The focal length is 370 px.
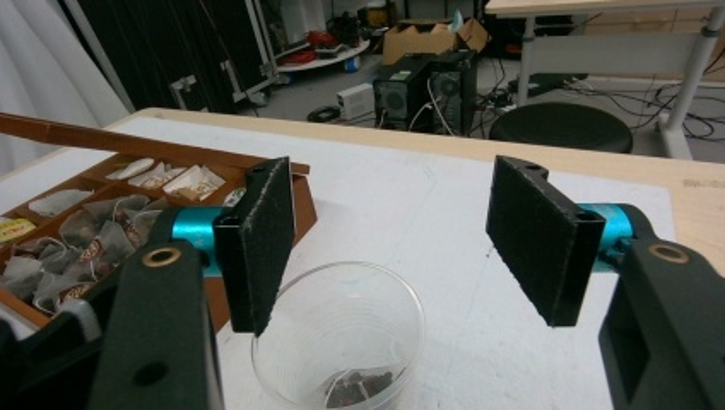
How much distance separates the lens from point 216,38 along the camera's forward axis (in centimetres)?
203.8

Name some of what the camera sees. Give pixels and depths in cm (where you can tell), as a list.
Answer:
- tea bag (358, 388): 17.5 cm
- clear plastic cup (339, 340)

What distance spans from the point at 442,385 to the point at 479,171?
23.0 centimetres

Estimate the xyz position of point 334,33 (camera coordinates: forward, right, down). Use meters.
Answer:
(2.923, -0.222, -1.351)

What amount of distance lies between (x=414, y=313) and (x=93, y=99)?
195.6 cm

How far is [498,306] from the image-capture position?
0.825ft

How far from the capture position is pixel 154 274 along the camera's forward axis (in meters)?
0.067

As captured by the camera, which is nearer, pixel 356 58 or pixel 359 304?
pixel 359 304

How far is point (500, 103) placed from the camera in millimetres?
1940

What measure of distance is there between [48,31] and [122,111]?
1.285 ft

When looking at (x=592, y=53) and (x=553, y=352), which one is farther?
(x=592, y=53)

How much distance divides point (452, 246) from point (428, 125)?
1.514m

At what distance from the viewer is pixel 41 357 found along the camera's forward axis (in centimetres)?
6.3

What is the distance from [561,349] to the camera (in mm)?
221

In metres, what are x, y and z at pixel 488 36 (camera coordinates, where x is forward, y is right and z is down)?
(2.465, 0.838, -1.119)

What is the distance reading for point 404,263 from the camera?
0.971 feet

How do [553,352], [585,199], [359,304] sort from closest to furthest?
[359,304]
[553,352]
[585,199]

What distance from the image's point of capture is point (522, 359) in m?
0.219
